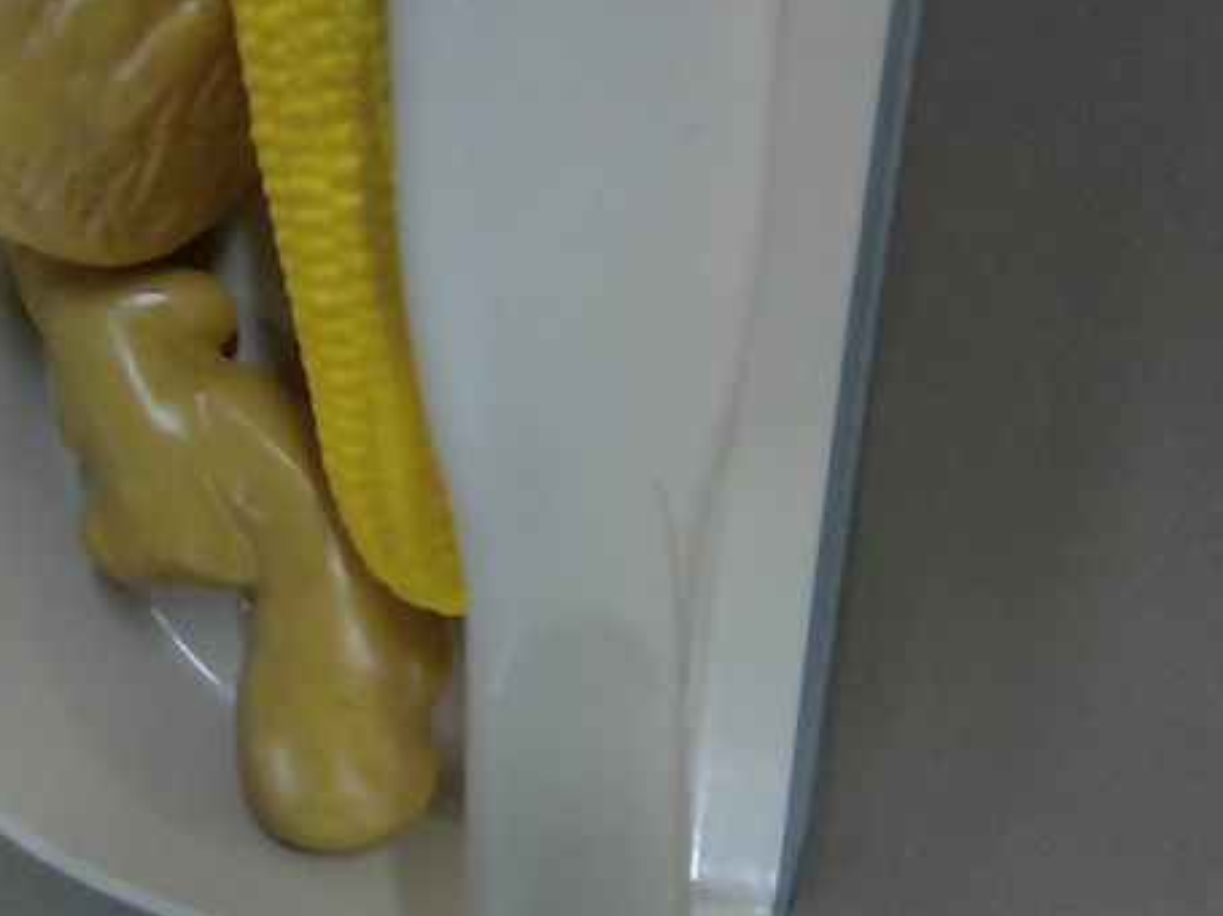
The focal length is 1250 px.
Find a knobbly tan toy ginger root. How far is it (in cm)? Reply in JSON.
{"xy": [251, 540], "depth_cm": 20.2}
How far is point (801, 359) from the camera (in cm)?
20.9
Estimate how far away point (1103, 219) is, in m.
0.193
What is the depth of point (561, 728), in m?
0.132
